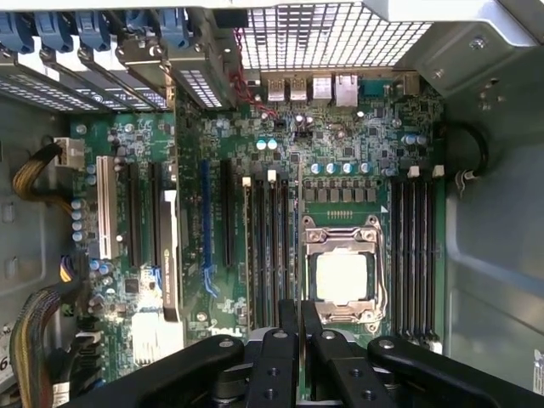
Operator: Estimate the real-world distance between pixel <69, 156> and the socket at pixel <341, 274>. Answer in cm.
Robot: approximately 24.2 centimetres
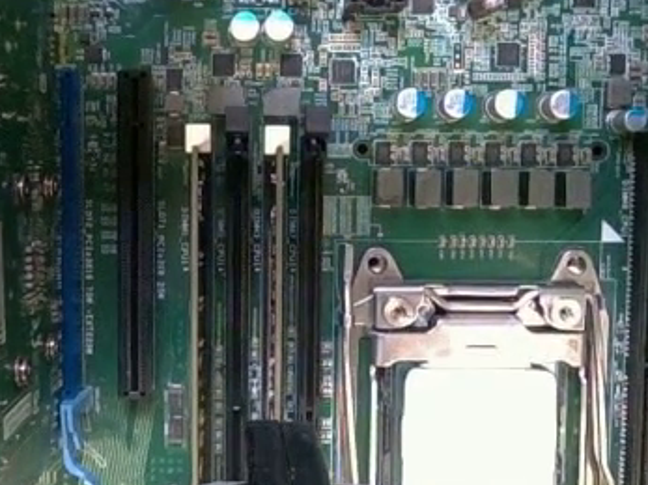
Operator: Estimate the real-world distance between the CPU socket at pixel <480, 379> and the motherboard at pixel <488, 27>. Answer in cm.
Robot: approximately 9.8 centimetres
